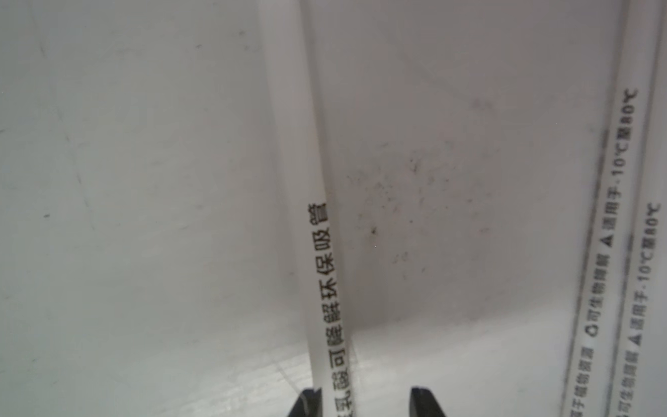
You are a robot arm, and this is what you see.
pixel <248, 203> camera distance: 106 millimeters.
pixel <525, 3> camera distance: 95 millimeters.
pixel <521, 245> camera distance: 106 millimeters.
pixel <198, 8> camera distance: 98 millimeters.
